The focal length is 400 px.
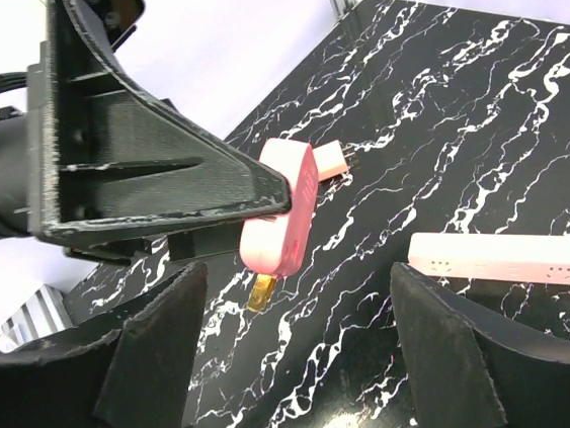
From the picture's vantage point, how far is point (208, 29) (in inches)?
24.94

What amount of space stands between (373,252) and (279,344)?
0.473ft

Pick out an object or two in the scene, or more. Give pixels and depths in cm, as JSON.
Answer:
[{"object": "pink plug adapter", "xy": [276, 218], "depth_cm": 15.0}]

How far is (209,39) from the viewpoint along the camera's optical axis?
64.3 centimetres

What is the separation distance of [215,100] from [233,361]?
0.449 m

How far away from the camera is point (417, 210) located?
1.462 ft

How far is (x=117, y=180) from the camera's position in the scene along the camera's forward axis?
0.501 feet

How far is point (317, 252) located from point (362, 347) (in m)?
0.126

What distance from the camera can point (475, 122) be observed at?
1.563ft

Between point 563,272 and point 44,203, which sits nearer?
point 44,203

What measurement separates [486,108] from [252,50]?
0.408 meters

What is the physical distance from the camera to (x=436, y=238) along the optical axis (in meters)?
0.373

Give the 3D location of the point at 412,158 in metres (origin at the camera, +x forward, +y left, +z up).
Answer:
(0.486, -0.158, 0.069)

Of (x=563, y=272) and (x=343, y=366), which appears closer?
(x=563, y=272)

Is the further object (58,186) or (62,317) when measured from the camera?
(62,317)

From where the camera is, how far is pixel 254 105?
70.1 centimetres

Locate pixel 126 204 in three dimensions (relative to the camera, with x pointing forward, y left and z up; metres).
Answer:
(0.150, 0.059, 0.003)

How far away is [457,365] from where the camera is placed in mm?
85
